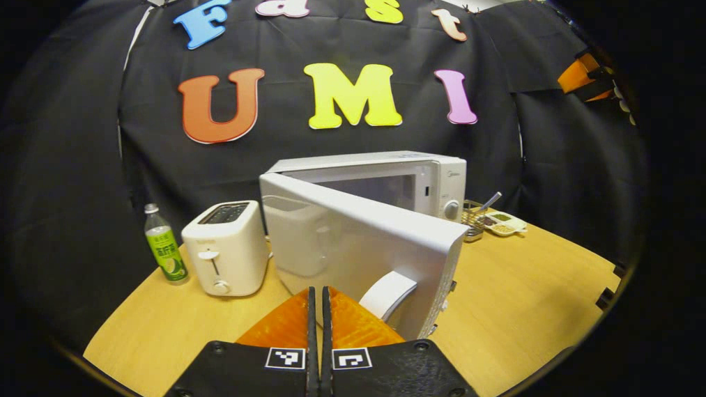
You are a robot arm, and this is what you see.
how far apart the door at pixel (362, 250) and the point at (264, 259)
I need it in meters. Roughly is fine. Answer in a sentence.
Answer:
The direct distance between the door at pixel (362, 250) and the point at (264, 259) works out to 0.35 metres.
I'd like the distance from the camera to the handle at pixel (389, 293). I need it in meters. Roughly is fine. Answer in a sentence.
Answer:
From where the picture was taken, the handle at pixel (389, 293) is about 0.13 metres away.
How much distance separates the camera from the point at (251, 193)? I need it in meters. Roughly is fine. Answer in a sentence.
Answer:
The estimated depth of the point at (251, 193) from the camera is 0.66 metres.
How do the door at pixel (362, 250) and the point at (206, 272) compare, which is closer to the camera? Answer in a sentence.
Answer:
Between the door at pixel (362, 250) and the point at (206, 272), the one closer to the camera is the door at pixel (362, 250).
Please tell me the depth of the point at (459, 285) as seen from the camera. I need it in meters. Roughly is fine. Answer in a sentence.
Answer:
The estimated depth of the point at (459, 285) from the camera is 0.36 metres.
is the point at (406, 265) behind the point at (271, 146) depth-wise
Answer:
Nope
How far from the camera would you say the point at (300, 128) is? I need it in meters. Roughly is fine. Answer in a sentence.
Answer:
Measured from the camera, the point at (300, 128) is 0.68 metres away.
